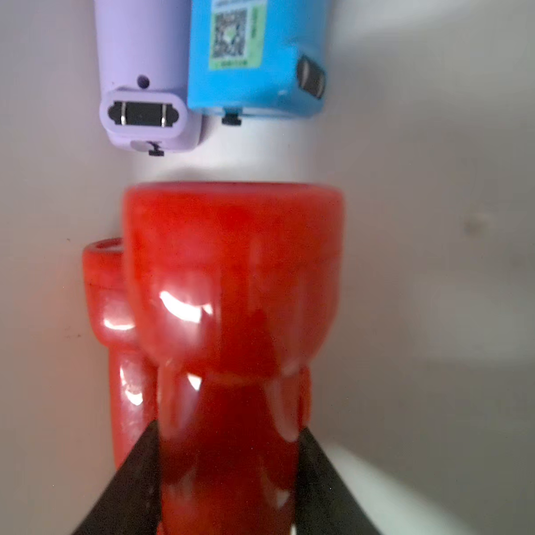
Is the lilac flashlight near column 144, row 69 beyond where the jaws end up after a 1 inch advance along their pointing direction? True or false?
true
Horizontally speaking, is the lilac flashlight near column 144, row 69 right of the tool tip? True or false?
false
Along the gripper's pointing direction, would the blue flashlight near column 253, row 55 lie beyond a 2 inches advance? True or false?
false
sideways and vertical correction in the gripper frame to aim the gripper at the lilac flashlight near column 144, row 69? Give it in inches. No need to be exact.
1 to the left, 4 up
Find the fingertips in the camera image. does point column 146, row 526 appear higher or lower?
lower
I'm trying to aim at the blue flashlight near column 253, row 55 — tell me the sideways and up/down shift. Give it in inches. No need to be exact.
0 to the right, 4 up
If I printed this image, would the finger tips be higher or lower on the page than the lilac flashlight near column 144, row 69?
lower
